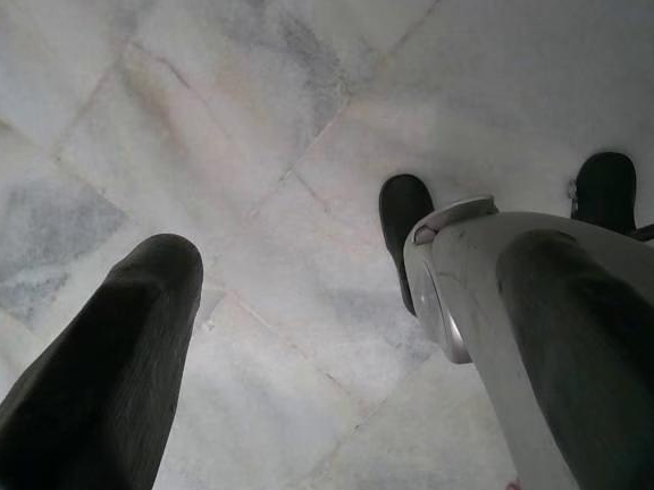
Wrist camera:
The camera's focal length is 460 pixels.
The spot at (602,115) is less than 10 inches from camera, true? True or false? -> False.
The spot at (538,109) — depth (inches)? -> 22.1 inches.
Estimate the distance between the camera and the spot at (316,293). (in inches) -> 24.6 inches.
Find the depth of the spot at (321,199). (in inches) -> 23.6 inches.
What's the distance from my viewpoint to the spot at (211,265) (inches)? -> 24.6 inches.
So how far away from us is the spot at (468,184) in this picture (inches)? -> 23.0 inches.
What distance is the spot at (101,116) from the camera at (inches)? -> 23.5 inches.
